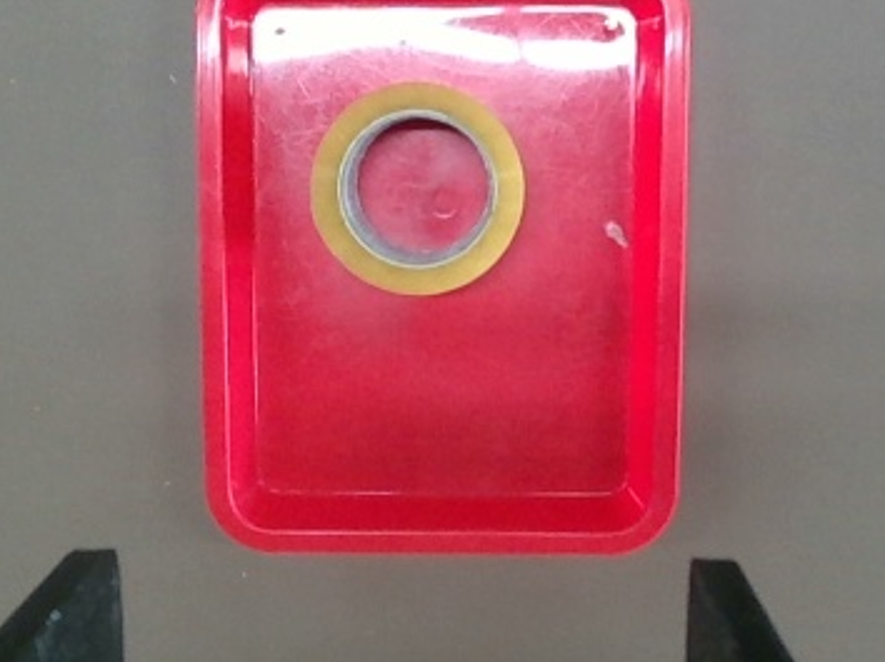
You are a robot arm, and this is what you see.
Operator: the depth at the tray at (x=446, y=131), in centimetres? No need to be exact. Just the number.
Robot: 55
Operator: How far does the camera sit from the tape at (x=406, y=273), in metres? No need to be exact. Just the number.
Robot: 0.51
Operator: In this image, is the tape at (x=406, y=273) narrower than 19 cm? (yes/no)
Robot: yes
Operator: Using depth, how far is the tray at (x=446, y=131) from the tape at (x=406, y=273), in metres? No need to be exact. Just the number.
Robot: 0.09
